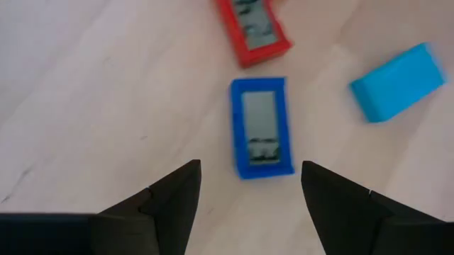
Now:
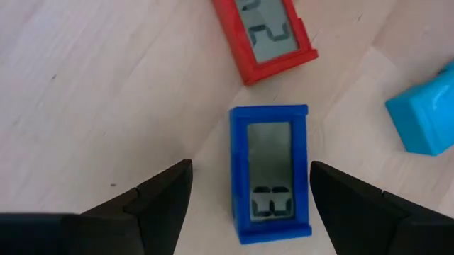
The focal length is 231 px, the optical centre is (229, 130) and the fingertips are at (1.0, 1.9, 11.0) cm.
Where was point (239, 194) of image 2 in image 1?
[239, 144]
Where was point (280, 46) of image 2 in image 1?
[266, 38]
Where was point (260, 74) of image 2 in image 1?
[252, 56]
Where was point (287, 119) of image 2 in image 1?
[273, 89]
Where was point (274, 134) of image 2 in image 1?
[263, 100]
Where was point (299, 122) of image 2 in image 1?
[281, 91]
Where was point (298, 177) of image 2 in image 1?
[282, 132]
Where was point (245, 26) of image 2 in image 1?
[241, 25]
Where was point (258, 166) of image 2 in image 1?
[252, 124]
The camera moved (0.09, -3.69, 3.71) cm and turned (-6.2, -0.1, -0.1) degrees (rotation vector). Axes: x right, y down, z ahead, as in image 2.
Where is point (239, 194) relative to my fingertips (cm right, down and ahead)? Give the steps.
Match in image 1: (239, 144)
Lens distortion: small
Without the rotation = (239, 144) rotated by (6.2, 0.1, 0.1) degrees = (239, 119)
Parallax in y = 119 − 194 = -75 px
Pixels from centre = 119 − 130 = -11 px
Depth = (focal length × move down − pixels from centre × move ahead) ÷ parallax = (231 × (-3.69) − (-11) × 3.71) ÷ (-75) = (-852.39 − (-40.81)) ÷ (-75) = -811.58 ÷ (-75) = 10.8 cm
Right of the camera = (x − centre x) × depth ÷ focal length = (239 − 229) × 10.8 ÷ 231 = 0.5 cm
Down from the camera = (y − centre y) × depth ÷ focal length = (194 − 130) × 10.8 ÷ 231 = 3.0 cm
From the fingertips = (right, down, depth) − fingertips = (0.5, 3.0, 10.8) − (1.0, 1.9, 11.0) = (-0.5, 1.1, -0.2) cm
Would the fingertips close on that exact spot? yes
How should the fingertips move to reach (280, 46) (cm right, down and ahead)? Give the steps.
Match in image 1: (266, 38)
Lens distortion: small
Without the rotation = (266, 38) rotated by (6.2, 0.1, 0.1) degrees = (269, 8)
Parallax in y = 8 − 46 = -38 px
Pixels from centre = 8 − 130 = -122 px
Depth = (focal length × move down − pixels from centre × move ahead) ÷ parallax = (231 × (-3.69) − (-122) × 3.71) ÷ (-38) = (-852.39 − (-452.62)) ÷ (-38) = -399.77 ÷ (-38) = 10.5 cm
Right of the camera = (x − centre x) × depth ÷ focal length = (280 − 229) × 10.5 ÷ 231 = 2.3 cm
Down from the camera = (y − centre y) × depth ÷ focal length = (46 − 130) × 10.5 ÷ 231 = -3.8 cm
From the fingertips = (right, down, depth) − fingertips = (2.3, -3.8, 10.5) − (1.0, 1.9, 11.0) = (1.3, -5.7, -0.5) cm
Would the fingertips close on that exact spot? no
